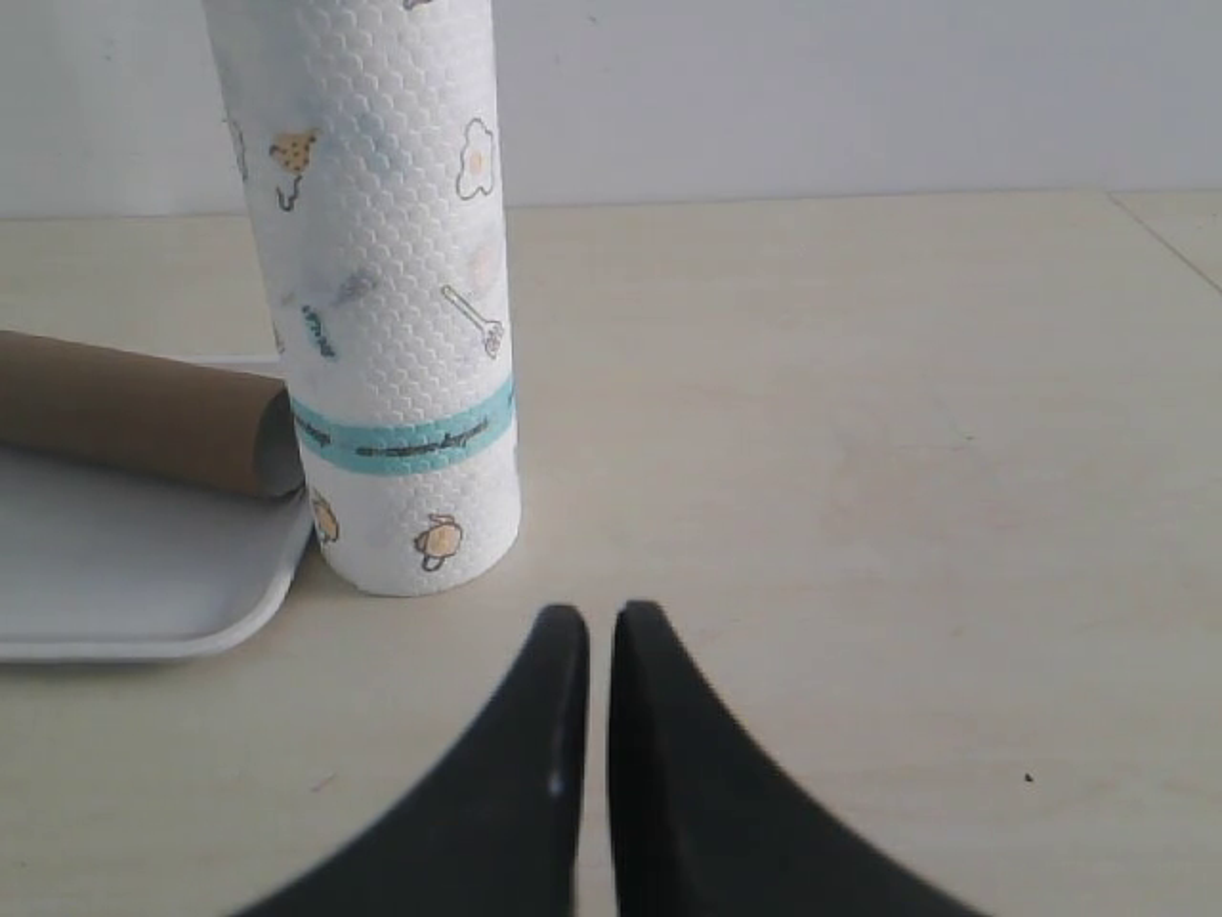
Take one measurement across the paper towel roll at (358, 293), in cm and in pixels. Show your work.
True size: about 7.8 cm
Edges: (268, 299), (506, 285)
Size in the image = sqrt((506 - 268)^2 + (299 - 285)^2) = 238 px
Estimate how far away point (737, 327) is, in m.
0.540
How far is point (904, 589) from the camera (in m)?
0.368
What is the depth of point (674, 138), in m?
0.657
